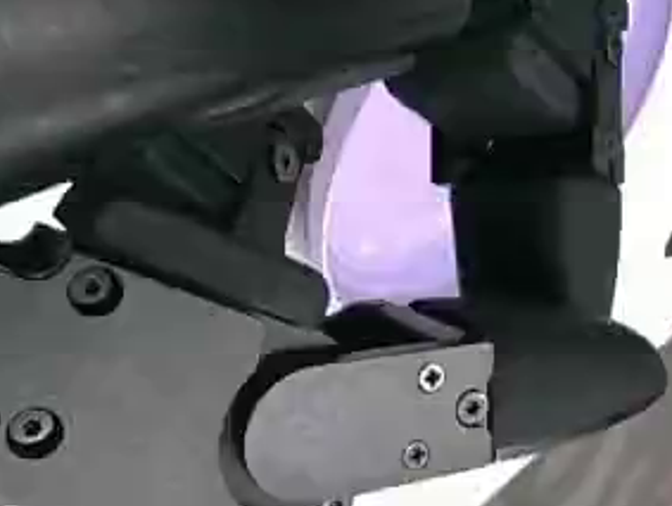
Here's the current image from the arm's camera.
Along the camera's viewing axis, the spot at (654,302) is 73.6 centimetres out.
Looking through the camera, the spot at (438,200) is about 41.0 centimetres away.
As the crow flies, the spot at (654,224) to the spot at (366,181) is 33.1 centimetres.
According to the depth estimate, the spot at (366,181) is 36.4 centimetres from the camera.
